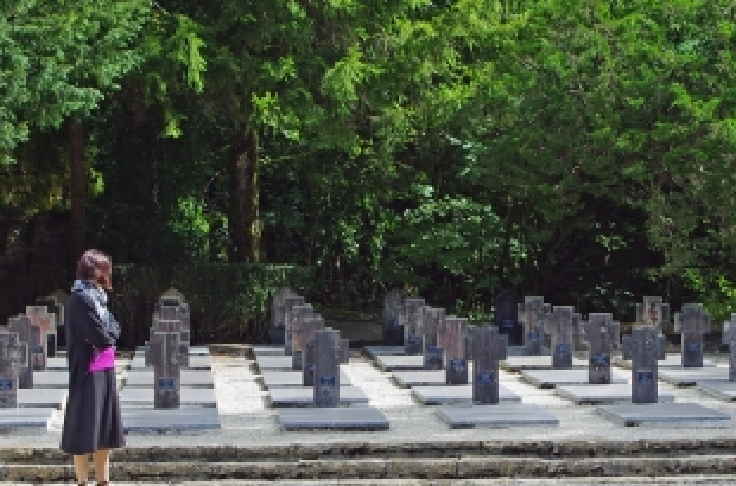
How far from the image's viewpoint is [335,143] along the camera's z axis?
2563cm

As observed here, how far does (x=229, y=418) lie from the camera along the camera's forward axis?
610 inches

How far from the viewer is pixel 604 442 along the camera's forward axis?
13187mm

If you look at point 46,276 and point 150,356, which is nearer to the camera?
point 150,356

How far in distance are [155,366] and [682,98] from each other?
10.4 metres

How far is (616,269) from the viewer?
27.1 meters

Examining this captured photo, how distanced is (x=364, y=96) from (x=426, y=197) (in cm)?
236

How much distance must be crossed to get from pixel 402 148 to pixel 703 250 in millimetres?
4953

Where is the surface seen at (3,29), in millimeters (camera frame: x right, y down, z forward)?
(-3983, -2343, 21179)

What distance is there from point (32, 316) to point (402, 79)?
7096mm

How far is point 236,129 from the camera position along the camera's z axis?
27.1m

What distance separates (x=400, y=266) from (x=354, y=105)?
9.67 feet

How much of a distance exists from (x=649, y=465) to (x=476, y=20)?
45.9ft

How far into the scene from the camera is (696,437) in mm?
13280

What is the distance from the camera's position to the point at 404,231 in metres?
26.8

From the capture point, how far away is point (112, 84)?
23.7m

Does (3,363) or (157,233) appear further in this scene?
(157,233)

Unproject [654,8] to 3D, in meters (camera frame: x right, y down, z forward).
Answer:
(3.87, -3.18, 25.63)

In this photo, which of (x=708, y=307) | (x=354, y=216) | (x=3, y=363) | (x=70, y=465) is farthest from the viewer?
(x=354, y=216)

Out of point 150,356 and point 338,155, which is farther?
point 338,155

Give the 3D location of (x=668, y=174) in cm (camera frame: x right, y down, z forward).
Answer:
(395, -91, 2498)

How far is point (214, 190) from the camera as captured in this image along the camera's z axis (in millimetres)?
29107

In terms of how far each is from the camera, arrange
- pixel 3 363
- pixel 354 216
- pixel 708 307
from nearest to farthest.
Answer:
pixel 3 363 < pixel 708 307 < pixel 354 216
